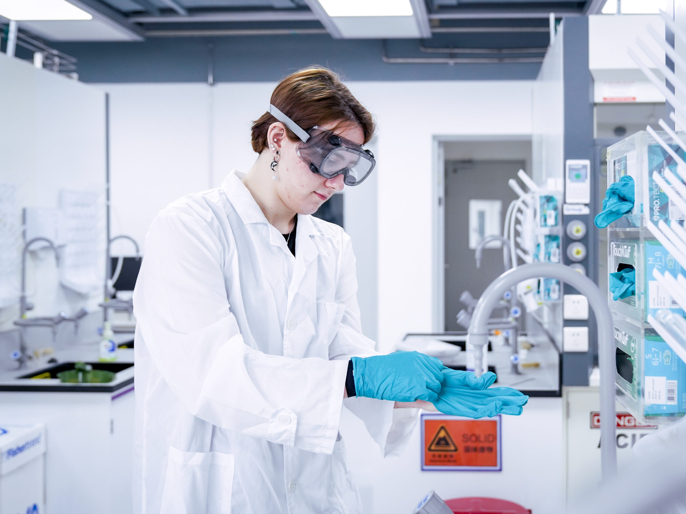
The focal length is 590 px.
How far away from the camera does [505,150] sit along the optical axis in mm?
5700

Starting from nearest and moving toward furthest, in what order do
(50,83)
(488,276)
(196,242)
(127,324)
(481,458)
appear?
(196,242) < (481,458) < (50,83) < (127,324) < (488,276)

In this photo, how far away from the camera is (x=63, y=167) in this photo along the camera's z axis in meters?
3.25

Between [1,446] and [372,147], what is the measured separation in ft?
9.92

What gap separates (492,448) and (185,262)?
1.52 metres

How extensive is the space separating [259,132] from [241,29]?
340 centimetres

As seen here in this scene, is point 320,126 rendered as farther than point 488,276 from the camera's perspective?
No

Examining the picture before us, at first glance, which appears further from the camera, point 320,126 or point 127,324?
point 127,324

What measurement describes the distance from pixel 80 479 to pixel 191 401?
180cm

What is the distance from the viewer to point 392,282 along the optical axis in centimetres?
429

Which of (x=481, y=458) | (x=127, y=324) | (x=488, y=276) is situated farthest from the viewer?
(x=488, y=276)

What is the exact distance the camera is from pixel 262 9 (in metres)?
4.06

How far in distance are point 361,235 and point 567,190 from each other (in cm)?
228

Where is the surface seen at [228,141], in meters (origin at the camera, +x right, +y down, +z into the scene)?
(-0.86, -0.87, 4.47)

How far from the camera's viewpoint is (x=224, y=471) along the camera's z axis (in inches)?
46.8

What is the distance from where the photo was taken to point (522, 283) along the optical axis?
2.84 meters

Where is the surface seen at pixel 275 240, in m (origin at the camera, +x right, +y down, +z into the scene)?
(-0.15, -0.04, 1.32)

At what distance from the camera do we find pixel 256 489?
47.3 inches

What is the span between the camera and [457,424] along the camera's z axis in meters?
2.14

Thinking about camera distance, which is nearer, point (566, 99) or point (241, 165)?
point (566, 99)

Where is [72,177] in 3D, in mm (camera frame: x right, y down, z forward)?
(-1504, -443, 3335)

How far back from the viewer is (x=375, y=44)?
438cm

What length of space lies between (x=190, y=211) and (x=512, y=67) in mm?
3659
